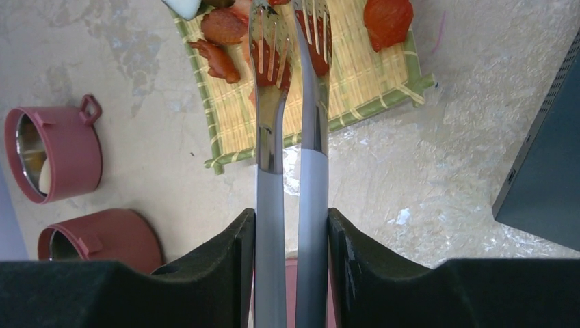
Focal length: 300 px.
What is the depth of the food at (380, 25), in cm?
20.5
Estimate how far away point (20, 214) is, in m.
0.666
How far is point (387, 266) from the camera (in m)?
0.078
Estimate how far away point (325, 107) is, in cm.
13.8
